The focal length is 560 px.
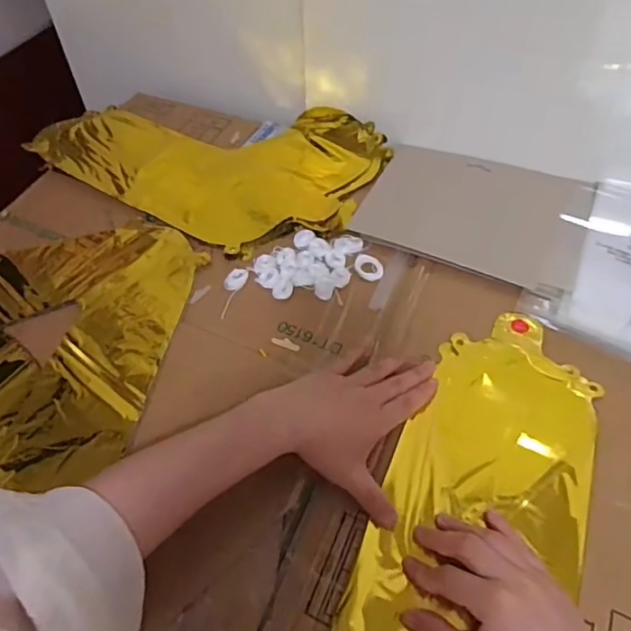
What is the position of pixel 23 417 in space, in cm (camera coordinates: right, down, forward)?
(-25.3, 8.7, 47.1)

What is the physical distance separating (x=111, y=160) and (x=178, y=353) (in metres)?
0.33

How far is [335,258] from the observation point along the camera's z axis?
0.57m

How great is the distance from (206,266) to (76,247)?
0.501 feet

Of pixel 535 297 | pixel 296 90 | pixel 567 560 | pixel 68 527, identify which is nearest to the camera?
pixel 68 527

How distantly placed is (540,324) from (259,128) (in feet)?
1.39

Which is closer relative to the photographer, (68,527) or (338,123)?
(68,527)

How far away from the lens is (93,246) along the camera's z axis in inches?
23.43

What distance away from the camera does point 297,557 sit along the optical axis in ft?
1.36

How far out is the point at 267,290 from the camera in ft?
1.82

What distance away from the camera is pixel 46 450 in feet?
1.49

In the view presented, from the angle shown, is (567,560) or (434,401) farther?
(434,401)

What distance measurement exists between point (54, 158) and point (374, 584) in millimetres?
616

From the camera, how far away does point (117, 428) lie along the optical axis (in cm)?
46.6

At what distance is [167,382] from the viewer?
1.613 ft

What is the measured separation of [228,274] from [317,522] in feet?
0.83

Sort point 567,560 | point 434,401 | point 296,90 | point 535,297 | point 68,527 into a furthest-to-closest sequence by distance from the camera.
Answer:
1. point 296,90
2. point 535,297
3. point 434,401
4. point 567,560
5. point 68,527

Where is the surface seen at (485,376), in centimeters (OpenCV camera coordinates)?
(14.3, 5.0, 49.9)

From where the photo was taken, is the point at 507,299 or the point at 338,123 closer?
the point at 507,299

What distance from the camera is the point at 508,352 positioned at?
512 mm

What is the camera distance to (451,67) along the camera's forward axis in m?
0.64

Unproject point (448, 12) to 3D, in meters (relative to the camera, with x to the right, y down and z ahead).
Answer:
(0.140, -0.325, 0.598)

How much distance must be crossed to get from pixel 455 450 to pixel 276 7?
1.714 feet
